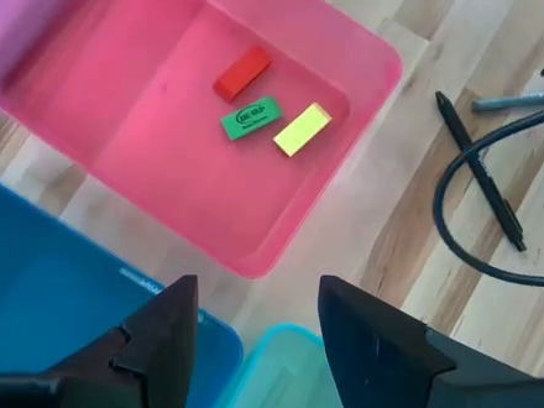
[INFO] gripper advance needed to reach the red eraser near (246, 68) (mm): 253
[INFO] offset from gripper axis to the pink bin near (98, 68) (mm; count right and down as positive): [-119, -65]
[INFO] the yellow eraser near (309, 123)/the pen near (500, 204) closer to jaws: yellow eraser
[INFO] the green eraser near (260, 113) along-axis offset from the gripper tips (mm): 238
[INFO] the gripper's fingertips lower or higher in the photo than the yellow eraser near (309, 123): lower
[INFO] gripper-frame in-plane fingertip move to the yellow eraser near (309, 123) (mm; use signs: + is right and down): [54, -23]
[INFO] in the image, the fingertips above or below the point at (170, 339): above
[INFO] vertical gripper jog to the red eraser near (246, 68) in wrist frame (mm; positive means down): -65
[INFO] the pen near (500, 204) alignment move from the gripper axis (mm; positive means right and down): [208, 38]
